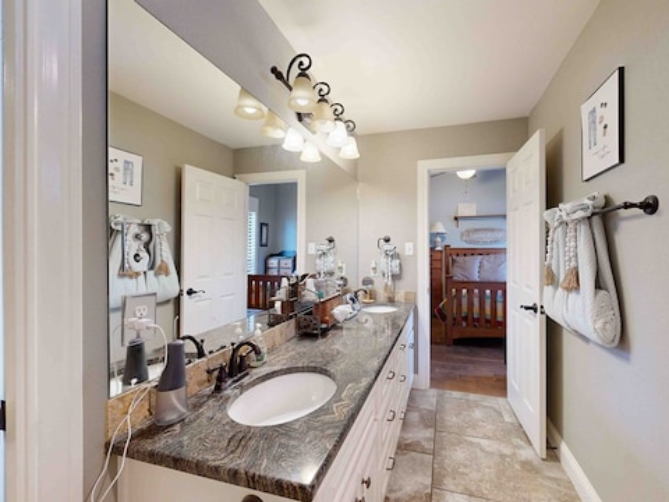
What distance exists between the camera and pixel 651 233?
97cm

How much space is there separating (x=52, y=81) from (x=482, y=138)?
9.00 feet

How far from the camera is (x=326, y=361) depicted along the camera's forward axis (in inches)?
52.5

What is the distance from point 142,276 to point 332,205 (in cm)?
164

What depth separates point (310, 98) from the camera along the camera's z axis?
5.03ft

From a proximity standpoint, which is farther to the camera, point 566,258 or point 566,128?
point 566,128

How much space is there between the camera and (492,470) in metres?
1.67

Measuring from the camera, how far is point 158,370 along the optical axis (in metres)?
1.01

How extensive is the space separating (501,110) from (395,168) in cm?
99

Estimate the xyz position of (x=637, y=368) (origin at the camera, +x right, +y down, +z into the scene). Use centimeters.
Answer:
(118, 46, 105)

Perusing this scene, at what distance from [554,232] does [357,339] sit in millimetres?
1214

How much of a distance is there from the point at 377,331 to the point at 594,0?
1.97 m

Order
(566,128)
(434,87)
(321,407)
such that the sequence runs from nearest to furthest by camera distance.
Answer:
(321,407) < (566,128) < (434,87)

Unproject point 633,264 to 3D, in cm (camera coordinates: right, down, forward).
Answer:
(120, 5, 108)

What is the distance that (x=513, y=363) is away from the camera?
224cm

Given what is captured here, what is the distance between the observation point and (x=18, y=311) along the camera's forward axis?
27.3 inches

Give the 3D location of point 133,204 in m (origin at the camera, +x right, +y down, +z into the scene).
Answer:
(-0.57, -0.14, 0.96)

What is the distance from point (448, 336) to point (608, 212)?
2.97 meters

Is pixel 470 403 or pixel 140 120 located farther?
pixel 470 403

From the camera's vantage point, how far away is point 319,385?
1.26 metres

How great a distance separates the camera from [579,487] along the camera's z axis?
146cm

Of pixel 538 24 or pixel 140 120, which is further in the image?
pixel 538 24

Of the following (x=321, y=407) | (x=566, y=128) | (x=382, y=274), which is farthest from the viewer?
(x=382, y=274)
